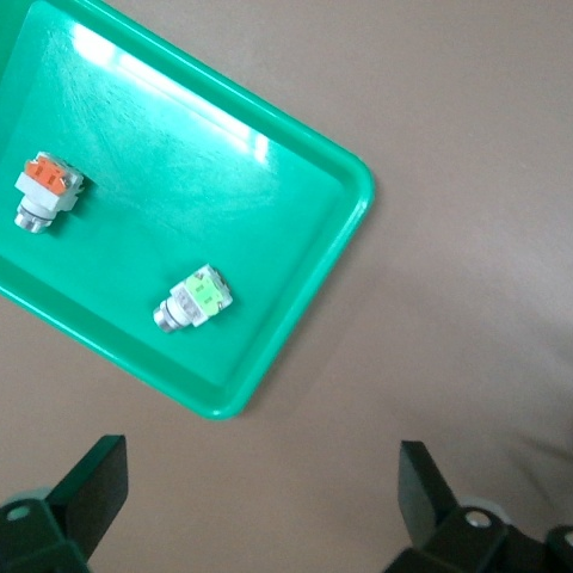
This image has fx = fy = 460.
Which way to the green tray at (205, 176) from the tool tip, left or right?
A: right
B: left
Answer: B
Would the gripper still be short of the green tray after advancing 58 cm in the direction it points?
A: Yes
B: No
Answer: B
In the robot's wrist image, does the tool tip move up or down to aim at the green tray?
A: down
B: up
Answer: B
